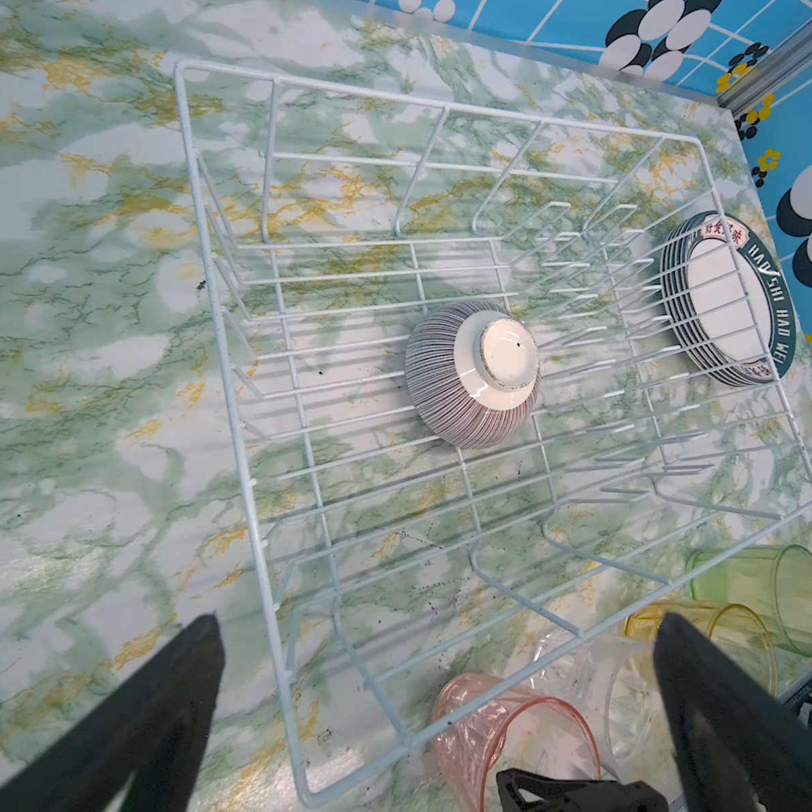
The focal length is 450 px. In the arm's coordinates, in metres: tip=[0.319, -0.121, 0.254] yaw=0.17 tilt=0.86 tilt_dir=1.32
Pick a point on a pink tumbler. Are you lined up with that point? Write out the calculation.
Pink tumbler: pixel (490, 724)
Going straight down, the gripper lands at: (273, 562)
Error right in the image ≈ 0.118 m
Error up in the image ≈ -0.081 m
Image right, in the arm's axes = (cos(yaw), sin(yaw)) = (cos(0.17), sin(0.17)) = (0.986, 0.169)
Image up, in the arm's axes = (-sin(yaw), cos(yaw)) = (-0.169, 0.986)
Move = error right · image right + error up · image up = 0.118 · (0.986, 0.169) + (-0.081) · (-0.169, 0.986) = (0.130, -0.060) m
New position = tip + move = (0.319, -0.121) + (0.130, -0.060) = (0.449, -0.181) m
Distance to move = √(0.130² + (-0.060)²) = 0.143 m
Lined up (within 0.02 m)? 0.143 ≥ 0.02, so no
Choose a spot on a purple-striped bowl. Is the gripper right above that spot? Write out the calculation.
Purple-striped bowl: pixel (476, 371)
Going straight down, the gripper lands at: (273, 562)
Error right in the image ≈ 0.112 m
Error up in the image ≈ 0.117 m
Image right, in the arm's axes = (cos(yaw), sin(yaw)) = (cos(0.17), sin(0.17)) = (0.986, 0.169)
Image up, in the arm's axes = (-sin(yaw), cos(yaw)) = (-0.169, 0.986)
Move = error right · image right + error up · image up = 0.112 · (0.986, 0.169) + 0.117 · (-0.169, 0.986) = (0.091, 0.134) m
New position = tip + move = (0.319, -0.121) + (0.091, 0.134) = (0.410, 0.013) m
Distance to move = √(0.091² + 0.134²) = 0.162 m
Lined up (within 0.02 m)? 0.162 ≥ 0.02, so no
